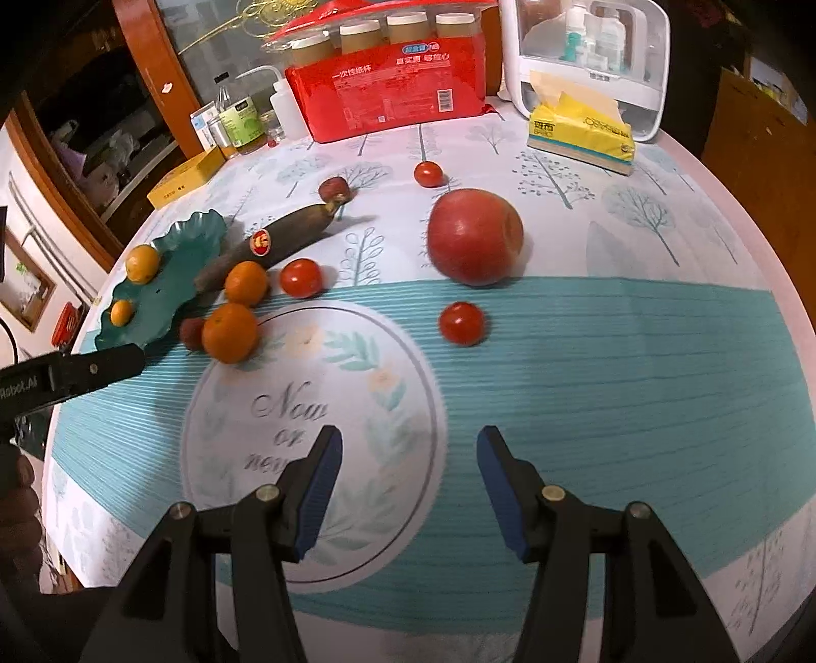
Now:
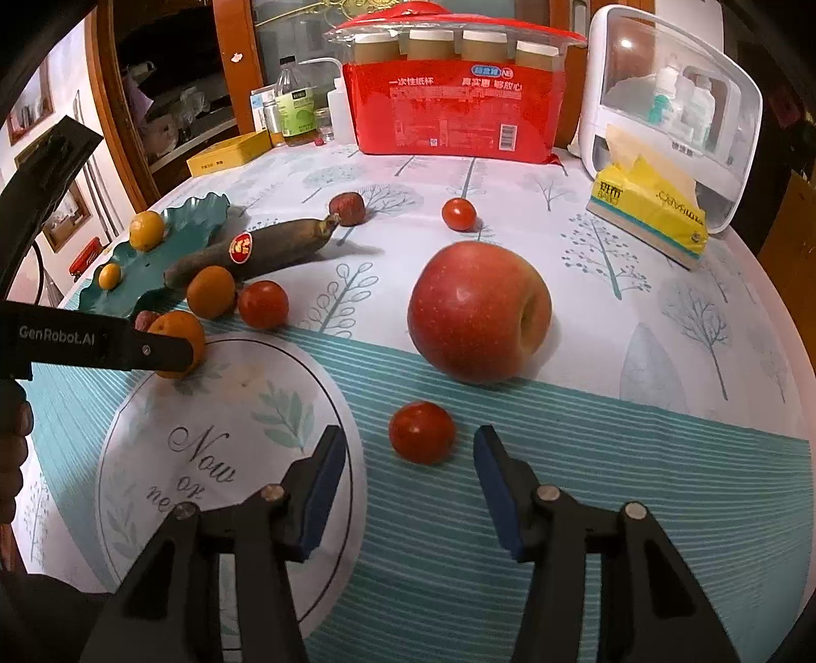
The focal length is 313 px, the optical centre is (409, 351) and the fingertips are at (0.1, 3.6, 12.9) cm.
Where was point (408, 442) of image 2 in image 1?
[456, 331]
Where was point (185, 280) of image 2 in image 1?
[219, 281]
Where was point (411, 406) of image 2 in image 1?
[450, 306]
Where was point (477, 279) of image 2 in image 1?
[469, 214]
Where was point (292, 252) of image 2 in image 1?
[306, 234]
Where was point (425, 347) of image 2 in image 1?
[445, 270]
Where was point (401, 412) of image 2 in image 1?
[444, 313]
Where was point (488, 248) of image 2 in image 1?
[470, 191]
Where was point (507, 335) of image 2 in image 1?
[500, 247]
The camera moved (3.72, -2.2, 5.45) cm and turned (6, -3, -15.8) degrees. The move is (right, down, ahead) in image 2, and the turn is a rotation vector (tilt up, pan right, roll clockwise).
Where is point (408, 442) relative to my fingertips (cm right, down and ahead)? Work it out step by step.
Match in image 1: (456, 331)
Lens distortion: small
With the camera's turn undone = (456, 331) rotated by (-6, 3, 15.8) degrees = (472, 379)
Shift in x = 472 - 408 = 64 px
Pixels from centre = 472 - 409 = 63 px
Depth = (focal length * move right - pixels from centre * move ahead) / shift = (313 * 3.72 - 63 * 5.45) / 64 = (1164.36 - 343.35) / 64 = 821.01 / 64 = 12.8 cm
Right of the camera ~ 0.0 cm
Down from the camera ~ 3.9 cm
From the fingertips = (right, down, depth) - fingertips = (0.0, 3.9, 12.8) - (0.1, 3.6, 12.9) = (-0.1, 0.3, -0.1) cm
Between the fingers? yes
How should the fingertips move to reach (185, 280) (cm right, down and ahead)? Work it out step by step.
Match in image 1: (219, 281)
Lens distortion: too large to triangulate
Depth by eye ~ 19.3 cm
Right of the camera ~ -17.4 cm
Down from the camera ~ -5.5 cm
From the fingertips = (right, down, depth) - fingertips = (-17.4, -5.5, 19.3) - (0.1, 3.6, 12.9) = (-17.5, -9.1, 6.4) cm
Between the fingers? no
